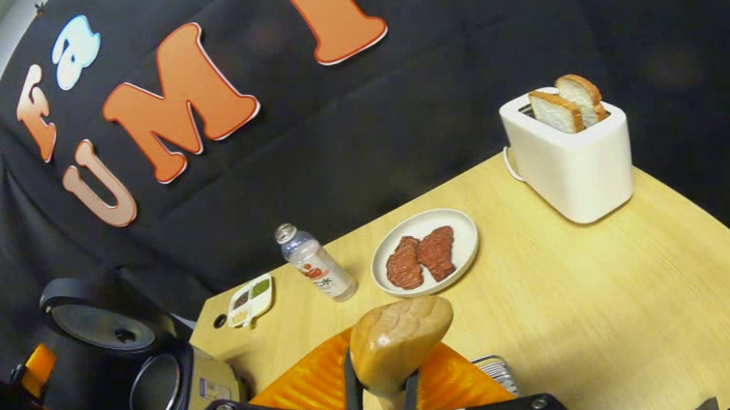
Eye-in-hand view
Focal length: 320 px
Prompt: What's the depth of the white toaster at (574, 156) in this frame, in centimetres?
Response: Depth: 31.1 centimetres.

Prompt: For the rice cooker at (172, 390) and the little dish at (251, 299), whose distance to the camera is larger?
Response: The little dish, by depth.

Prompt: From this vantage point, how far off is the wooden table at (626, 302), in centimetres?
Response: Depth: 24.6 centimetres.

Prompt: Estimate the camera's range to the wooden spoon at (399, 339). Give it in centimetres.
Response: Roughly 9.1 centimetres.

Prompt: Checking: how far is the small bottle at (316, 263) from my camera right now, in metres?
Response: Depth: 0.512 metres.

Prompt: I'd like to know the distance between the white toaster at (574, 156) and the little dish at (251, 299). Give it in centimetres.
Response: Looks like 76.1 centimetres.

